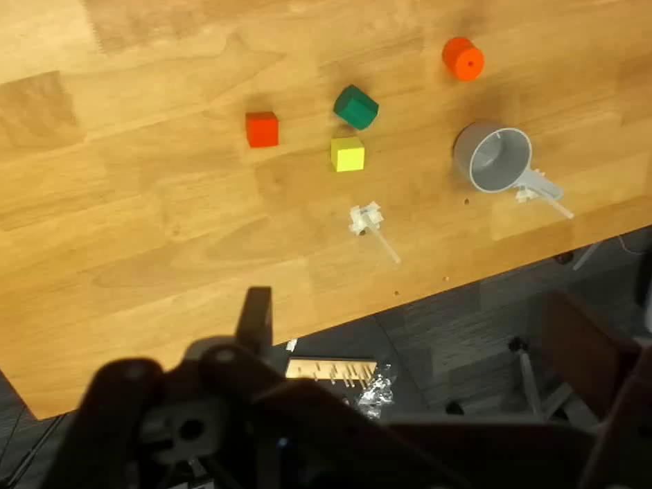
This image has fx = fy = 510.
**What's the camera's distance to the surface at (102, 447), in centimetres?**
8.5 cm

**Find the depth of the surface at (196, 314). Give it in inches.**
27.8 in

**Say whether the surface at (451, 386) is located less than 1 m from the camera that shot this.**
no

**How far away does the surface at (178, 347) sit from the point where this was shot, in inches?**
28.6 in

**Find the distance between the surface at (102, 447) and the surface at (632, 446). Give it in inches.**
3.4 in

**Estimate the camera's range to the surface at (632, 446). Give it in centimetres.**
8.1 cm

